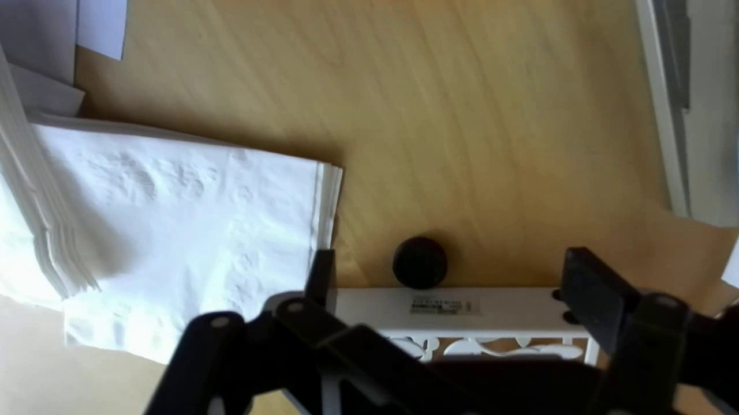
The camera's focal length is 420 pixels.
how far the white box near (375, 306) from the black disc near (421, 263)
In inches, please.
~1.4 inches
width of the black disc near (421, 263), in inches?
The black disc near (421, 263): about 1.2 inches.
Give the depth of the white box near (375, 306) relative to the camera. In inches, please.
Depth: 9.5 inches.
